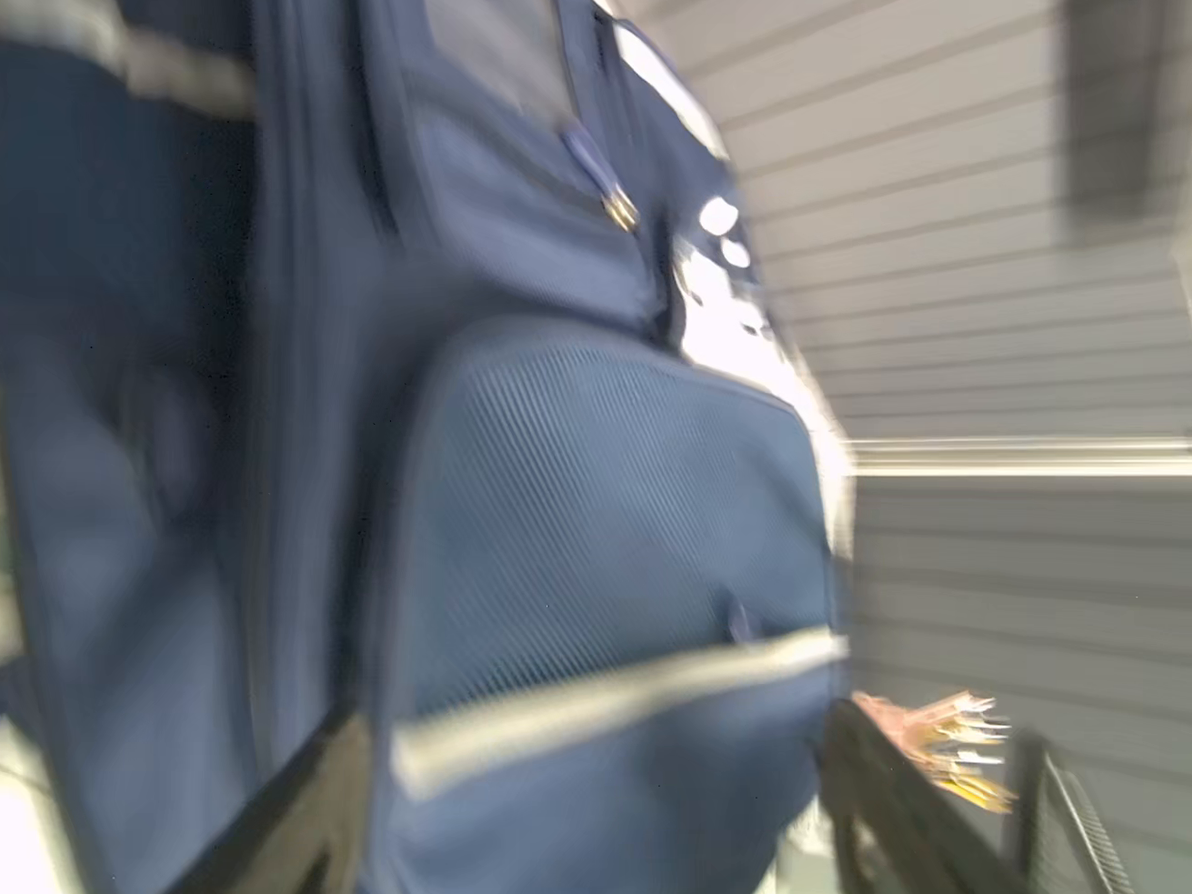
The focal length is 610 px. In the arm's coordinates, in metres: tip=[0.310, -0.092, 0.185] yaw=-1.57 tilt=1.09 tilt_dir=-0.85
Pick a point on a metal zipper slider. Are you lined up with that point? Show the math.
Metal zipper slider: pixel (581, 141)
Where the gripper would land if it went straight down: (124, 614)
Error right in the picture ≈ 0.132 m
Error up in the picture ≈ 0.184 m
Picture right, in the arm's axes = (cos(yaw), sin(yaw)) = (cos(-1.57), sin(-1.57)) = (0.001, -1.000)
Picture up, in the arm's axes = (-sin(yaw), cos(yaw)) = (1.000, 0.001)
Move = error right × picture right + error up × picture up = 0.132 × (0.001, -1.000) + 0.184 × (1.000, 0.001) = (0.184, -0.132) m
Goal = tip + move = (0.310, -0.092) + (0.184, -0.132) = (0.494, -0.224) m
Length of the move = √(0.184² + (-0.132)²) = 0.226 m
Lined up (within 0.02 m)? 0.226 ≥ 0.02, so no
